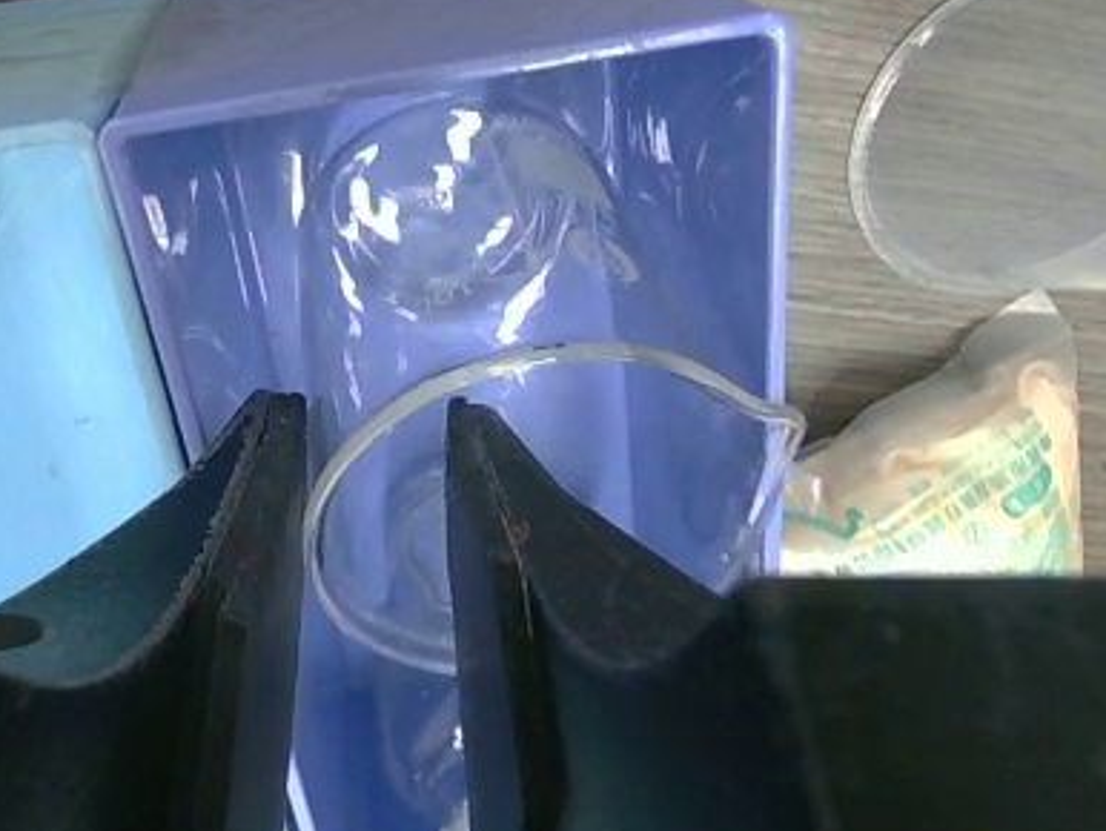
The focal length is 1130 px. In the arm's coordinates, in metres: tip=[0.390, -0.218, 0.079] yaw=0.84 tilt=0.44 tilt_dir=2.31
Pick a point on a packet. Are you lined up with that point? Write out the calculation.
Packet: pixel (952, 477)
Going straight down, the gripper lands at: (358, 238)
Error right in the image ~ 0.108 m
Error up in the image ~ -0.038 m
Image right, in the arm's axes = (cos(yaw), sin(yaw)) = (cos(0.84), sin(0.84)) = (0.667, 0.745)
Image up, in the arm's axes = (-sin(yaw), cos(yaw)) = (-0.745, 0.667)
Move = error right * image right + error up * image up = 0.108 * (0.667, 0.745) + (-0.038) * (-0.745, 0.667) = (0.100, 0.055) m
New position = tip + move = (0.390, -0.218) + (0.100, 0.055) = (0.490, -0.163) m
Length of the move = sqrt(0.100**2 + 0.055**2) = 0.114 m
Lined up (within 0.02 m)? 0.114 >= 0.02, so no
